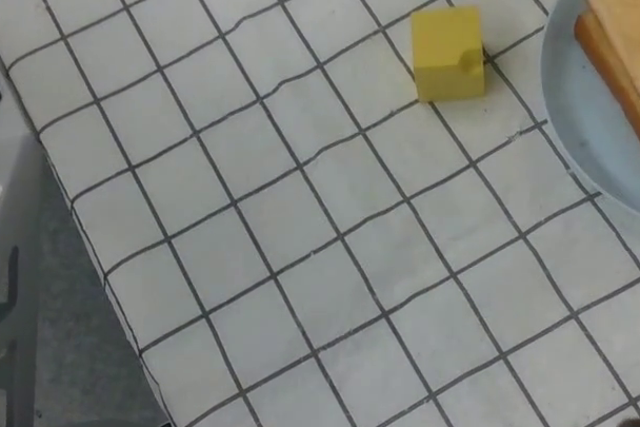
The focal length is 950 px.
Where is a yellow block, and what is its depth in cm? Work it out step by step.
Position in the image: (446, 30)
Edge pixels: (444, 9), (451, 99)
Apparent size = sqrt((451 - 444)^2 + (99 - 9)^2) = 90 px
Real size ≈ 4.6 cm
Depth = focal length * real size / apparent size = 950 * 4.6 / 90 = 48.6 cm
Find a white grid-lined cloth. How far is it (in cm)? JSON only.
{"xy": [408, 314], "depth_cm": 47.3}
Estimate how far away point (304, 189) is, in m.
0.505
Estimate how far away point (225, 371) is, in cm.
47.6
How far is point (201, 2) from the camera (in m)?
0.555
